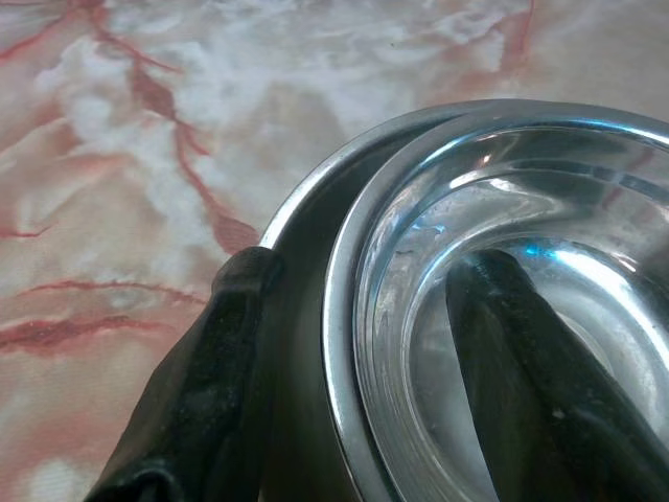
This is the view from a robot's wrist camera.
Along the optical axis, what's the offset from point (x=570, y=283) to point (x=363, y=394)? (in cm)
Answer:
My estimate is -5.7 cm.
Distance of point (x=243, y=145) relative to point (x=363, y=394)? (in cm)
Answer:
Straight line: 13.3 cm.
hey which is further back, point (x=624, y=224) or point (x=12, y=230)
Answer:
Farther: point (x=12, y=230)
